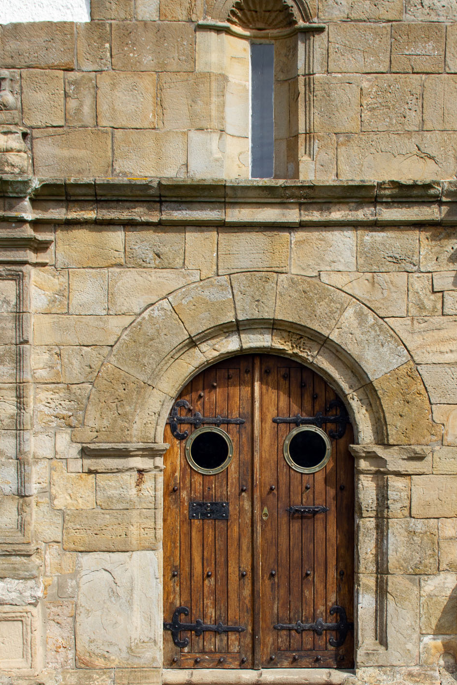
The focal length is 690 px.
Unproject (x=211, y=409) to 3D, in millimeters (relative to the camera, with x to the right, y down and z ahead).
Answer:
(-108, 441, 4505)

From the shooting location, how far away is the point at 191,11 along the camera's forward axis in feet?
14.7

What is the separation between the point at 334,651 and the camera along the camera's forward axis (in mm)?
4346

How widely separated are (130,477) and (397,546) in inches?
68.6

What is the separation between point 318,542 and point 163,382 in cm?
145

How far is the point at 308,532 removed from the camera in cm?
441

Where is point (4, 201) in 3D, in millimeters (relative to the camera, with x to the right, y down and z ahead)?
(-1367, -855, 4344)

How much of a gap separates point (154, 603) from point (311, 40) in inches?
146

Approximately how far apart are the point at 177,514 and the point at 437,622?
1805 mm

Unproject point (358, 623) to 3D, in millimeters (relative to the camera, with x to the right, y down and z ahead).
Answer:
(827, 1789, 4214)

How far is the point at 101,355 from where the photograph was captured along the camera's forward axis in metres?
4.38

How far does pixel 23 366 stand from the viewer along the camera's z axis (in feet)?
14.2

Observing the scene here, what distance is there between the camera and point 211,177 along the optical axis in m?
4.42

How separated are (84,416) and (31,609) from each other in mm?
1218

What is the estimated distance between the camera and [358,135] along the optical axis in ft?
14.5

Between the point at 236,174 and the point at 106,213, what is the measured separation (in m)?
0.91

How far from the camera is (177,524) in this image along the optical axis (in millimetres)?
4433

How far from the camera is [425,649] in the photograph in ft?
13.6
